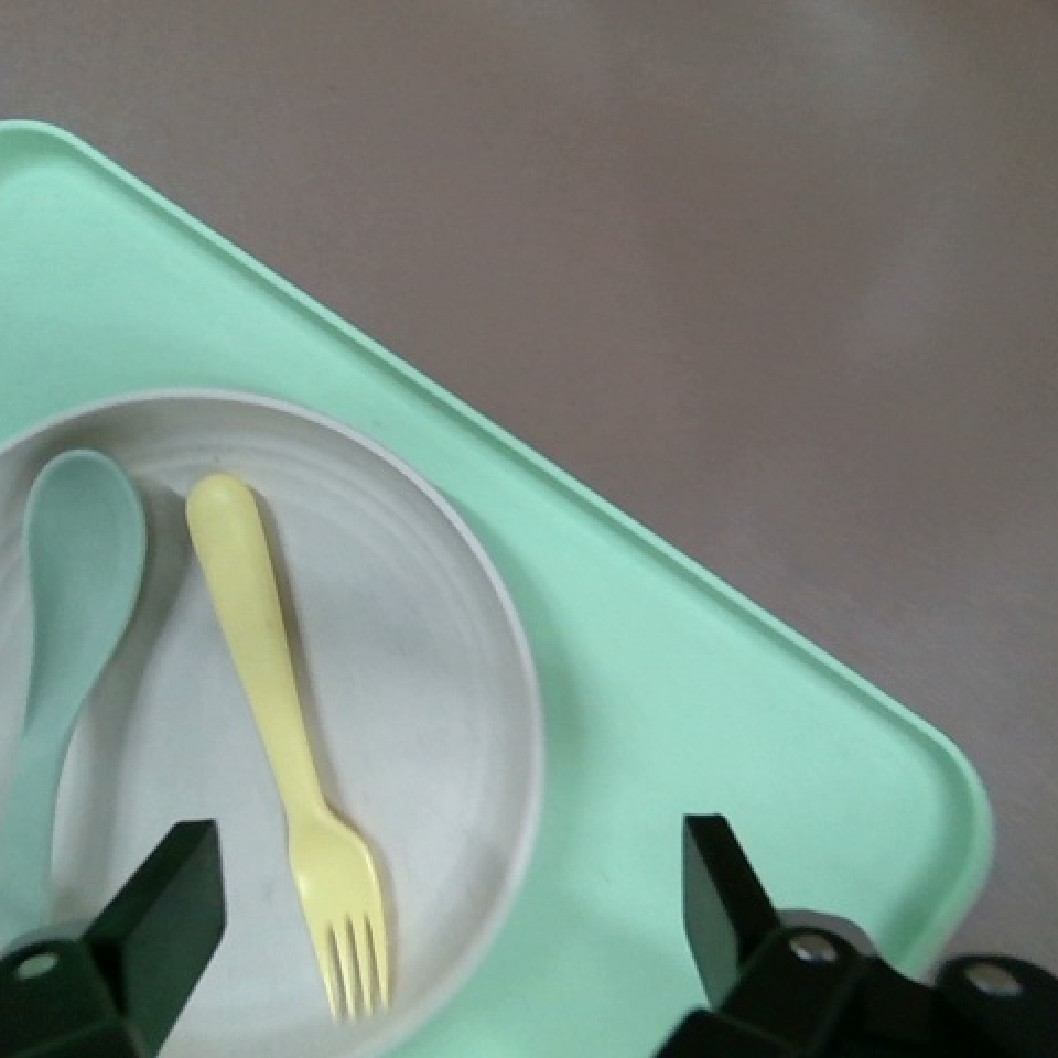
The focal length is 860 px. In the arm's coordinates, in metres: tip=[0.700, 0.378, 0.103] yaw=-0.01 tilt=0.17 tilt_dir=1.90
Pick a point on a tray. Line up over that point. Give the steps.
Tray: pixel (31, 287)
Going straight down, the gripper lands at: (489, 742)
Error right in the image ≈ -0.144 m
Error up in the image ≈ 0.143 m
Image right, in the arm's axes = (cos(yaw), sin(yaw)) = (cos(-0.01), sin(-0.01)) = (1.000, -0.010)
Image up, in the arm's axes = (-sin(yaw), cos(yaw)) = (0.010, 1.000)
Move = error right × image right + error up × image up = -0.144 × (1.000, -0.010) + 0.143 × (0.010, 1.000) = (-0.143, 0.144) m
Target = tip + move = (0.700, 0.378) + (-0.143, 0.144) = (0.557, 0.522) m
Distance to move = √((-0.143)² + 0.144²) = 0.203 m
Lined up before moving (within 0.02 m)? 0.203 ≥ 0.02, so no
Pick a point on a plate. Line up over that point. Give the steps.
Plate: pixel (419, 682)
Going straight down, the gripper lands at: (489, 742)
Error right in the image ≈ -0.021 m
Error up in the image ≈ 0.018 m
Image right, in the arm's axes = (cos(yaw), sin(yaw)) = (cos(-0.01), sin(-0.01)) = (1.000, -0.010)
Image up, in the arm's axes = (-sin(yaw), cos(yaw)) = (0.010, 1.000)
Move = error right × image right + error up × image up = -0.021 × (1.000, -0.010) + 0.018 × (0.010, 1.000) = (-0.021, 0.018) m
Target = tip + move = (0.700, 0.378) + (-0.021, 0.018) = (0.679, 0.396) m
Distance to move = √((-0.021)² + 0.018²) = 0.028 m
Lined up before moving (within 0.02 m)? 0.028 ≥ 0.02, so no
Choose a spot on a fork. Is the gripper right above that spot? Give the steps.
Fork: pixel (331, 858)
Going straight down, the gripper lands at: (489, 742)
Error right in the image ≈ -0.048 m
Error up in the image ≈ -0.034 m
Image right, in the arm's axes = (cos(yaw), sin(yaw)) = (cos(-0.01), sin(-0.01)) = (1.000, -0.010)
Image up, in the arm's axes = (-sin(yaw), cos(yaw)) = (0.010, 1.000)
Move = error right × image right + error up × image up = -0.048 × (1.000, -0.010) + (-0.034) × (0.010, 1.000) = (-0.048, -0.034) m
Target = tip + move = (0.700, 0.378) + (-0.048, -0.034) = (0.652, 0.344) m
Distance to move = √((-0.048)² + (-0.034)²) = 0.059 m
Lined up (within 0.02 m)? 0.059 ≥ 0.02, so no
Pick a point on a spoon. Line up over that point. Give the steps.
Spoon: pixel (87, 523)
Going straight down, the gripper lands at: (489, 742)
Error right in the image ≈ -0.117 m
Error up in the image ≈ 0.067 m
Image right, in the arm's axes = (cos(yaw), sin(yaw)) = (cos(-0.01), sin(-0.01)) = (1.000, -0.010)
Image up, in the arm's axes = (-sin(yaw), cos(yaw)) = (0.010, 1.000)
Move = error right × image right + error up × image up = -0.117 × (1.000, -0.010) + 0.067 × (0.010, 1.000) = (-0.116, 0.068) m
Target = tip + move = (0.700, 0.378) + (-0.116, 0.068) = (0.584, 0.446) m
Distance to move = √((-0.116)² + 0.068²) = 0.134 m
Lined up before moving (within 0.02 m)? 0.134 ≥ 0.02, so no
